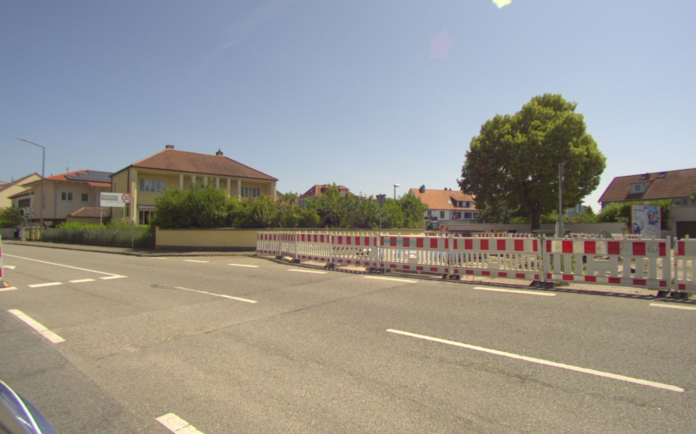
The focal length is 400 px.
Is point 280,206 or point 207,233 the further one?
point 280,206

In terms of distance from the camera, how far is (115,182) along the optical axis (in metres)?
41.1

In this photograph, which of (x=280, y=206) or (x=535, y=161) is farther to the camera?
(x=535, y=161)

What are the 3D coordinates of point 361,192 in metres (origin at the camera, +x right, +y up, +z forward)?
(0.72, 1.34, 22.20)

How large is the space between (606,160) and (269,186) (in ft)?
110

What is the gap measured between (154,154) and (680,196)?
214ft

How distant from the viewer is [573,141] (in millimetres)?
31009

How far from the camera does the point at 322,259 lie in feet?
43.4

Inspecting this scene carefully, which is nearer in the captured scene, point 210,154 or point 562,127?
point 562,127

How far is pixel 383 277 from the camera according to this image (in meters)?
10.5

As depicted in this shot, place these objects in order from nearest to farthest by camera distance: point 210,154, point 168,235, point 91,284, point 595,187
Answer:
point 91,284, point 168,235, point 595,187, point 210,154

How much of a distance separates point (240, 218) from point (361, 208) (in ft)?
21.6

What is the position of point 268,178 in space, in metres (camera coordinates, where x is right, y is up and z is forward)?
(-9.09, 4.22, 45.32)

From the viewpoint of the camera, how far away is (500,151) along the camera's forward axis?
33391 millimetres

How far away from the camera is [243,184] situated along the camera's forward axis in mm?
45237

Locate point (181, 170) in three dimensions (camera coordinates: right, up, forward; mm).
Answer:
(-16403, 4490, 38955)

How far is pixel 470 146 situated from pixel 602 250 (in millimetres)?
28202

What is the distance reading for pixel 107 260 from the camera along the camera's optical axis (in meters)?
16.3

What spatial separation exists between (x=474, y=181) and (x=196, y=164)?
28165 millimetres

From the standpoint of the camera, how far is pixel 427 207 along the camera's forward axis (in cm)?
2773

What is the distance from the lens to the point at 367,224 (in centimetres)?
2220

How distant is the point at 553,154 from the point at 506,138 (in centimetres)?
393

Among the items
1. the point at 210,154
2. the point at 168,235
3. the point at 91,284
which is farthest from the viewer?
the point at 210,154
